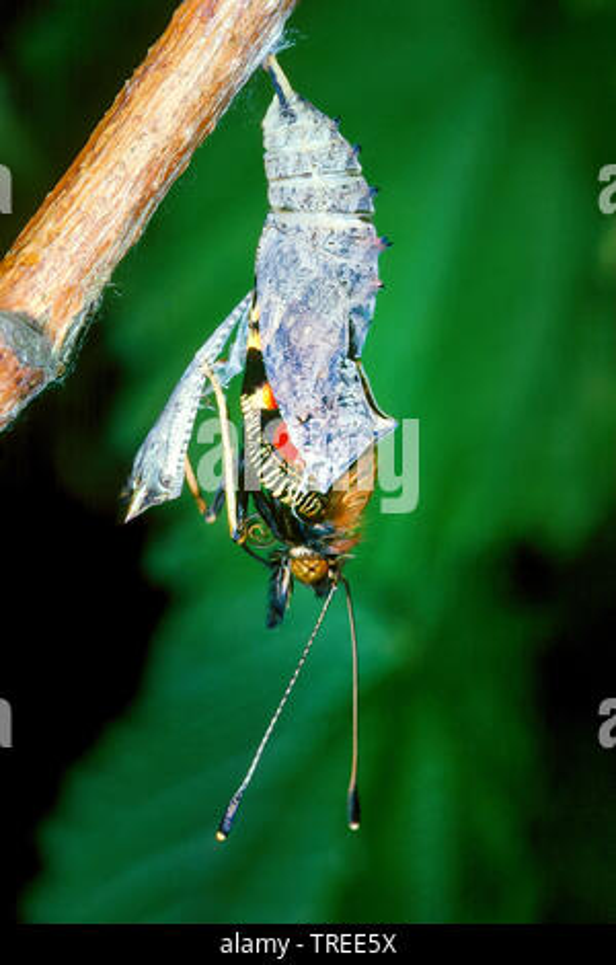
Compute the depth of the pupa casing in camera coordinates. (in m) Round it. 0.07 m.
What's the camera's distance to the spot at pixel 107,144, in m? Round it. 0.07 m.
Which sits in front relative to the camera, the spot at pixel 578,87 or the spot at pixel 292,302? The spot at pixel 292,302.
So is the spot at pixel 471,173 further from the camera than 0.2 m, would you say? No.
